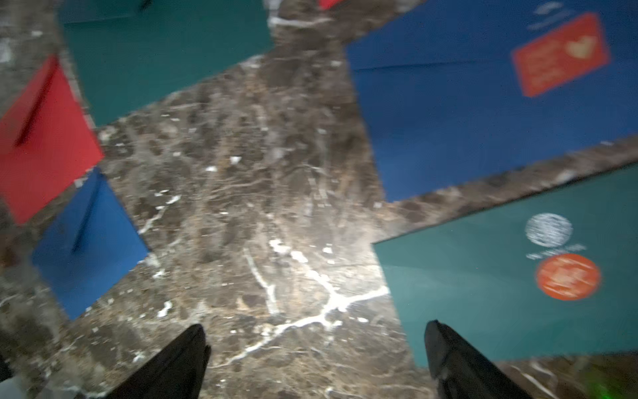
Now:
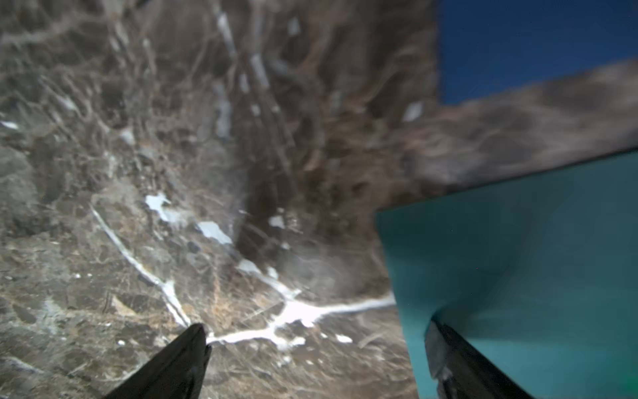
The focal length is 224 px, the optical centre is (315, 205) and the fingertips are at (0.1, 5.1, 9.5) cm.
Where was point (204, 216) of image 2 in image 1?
[294, 249]
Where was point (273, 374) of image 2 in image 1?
[322, 352]
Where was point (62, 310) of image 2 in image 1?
[206, 308]
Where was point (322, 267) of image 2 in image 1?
[348, 273]
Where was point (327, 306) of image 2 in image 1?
[352, 296]
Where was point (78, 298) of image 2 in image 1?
[219, 299]
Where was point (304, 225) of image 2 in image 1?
[339, 251]
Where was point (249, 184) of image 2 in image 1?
[316, 233]
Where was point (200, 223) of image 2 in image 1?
[292, 252]
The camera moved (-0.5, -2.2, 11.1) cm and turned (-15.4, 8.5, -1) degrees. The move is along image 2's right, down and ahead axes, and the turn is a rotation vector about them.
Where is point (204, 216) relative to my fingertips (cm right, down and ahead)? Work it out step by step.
In image 1: (294, 249)
Lens distortion: small
Without the rotation = (294, 249) rotated by (15.4, -8.5, 1) degrees = (260, 188)
Disparity in x = 260 - 204 = 56 px
Pixels from centre = 260 - 315 = -55 px
Depth = (focal length · move right - pixels from centre · move ahead) / disparity = (224 · (-0.5) - (-55) · 11.1) / 56 = (-112 - (-610.5)) / 56 = 498.5 / 56 = 8.9 cm
Right of the camera = (x - centre x) · depth / focal length = (204 - 315) · 8.9 / 224 = -4.4 cm
Down from the camera = (y - centre y) · depth / focal length = (216 - 205) · 8.9 / 224 = 0.4 cm
From the fingertips = (right, down, depth) - fingertips = (-4.4, 0.4, 8.9) - (0.1, 5.1, 9.5) = (-4.5, -4.7, -0.6) cm
Between the fingers? no
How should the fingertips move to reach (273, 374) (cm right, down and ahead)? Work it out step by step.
In image 1: (322, 352)
Lens distortion: small
Without the rotation = (322, 352) rotated by (15.4, -8.5, 1) degrees = (288, 278)
Disparity in y = 278 - 374 = -96 px
Pixels from centre = 278 - 205 = 73 px
Depth = (focal length · move down - pixels from centre · move ahead) / disparity = (224 · (-2.2) - 73 · 11.1) / (-96) = (-492.8 - 810.3) / (-96) = -1303.1 / (-96) = 13.6 cm
Right of the camera ≈ -2.5 cm
Down from the camera ≈ 9.6 cm
From the fingertips = (right, down, depth) - fingertips = (-2.5, 9.6, 13.6) - (0.1, 5.1, 9.5) = (-2.6, 4.5, 4.1) cm
Between the fingers? no
